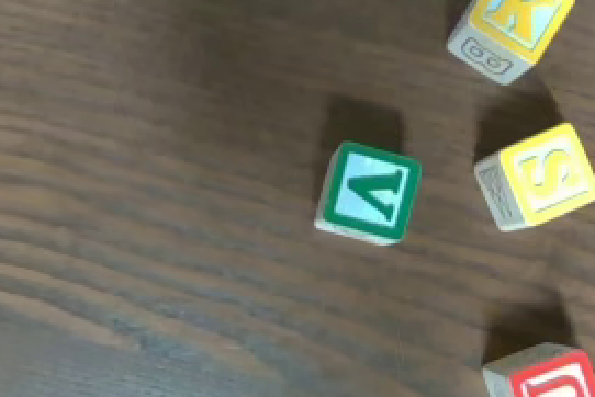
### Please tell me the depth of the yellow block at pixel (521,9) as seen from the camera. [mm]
260 millimetres.

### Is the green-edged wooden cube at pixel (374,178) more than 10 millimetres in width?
Yep.

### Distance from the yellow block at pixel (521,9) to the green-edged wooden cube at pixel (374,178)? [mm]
approx 83 millimetres

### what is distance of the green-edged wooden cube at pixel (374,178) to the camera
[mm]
It's roughly 257 millimetres from the lens.

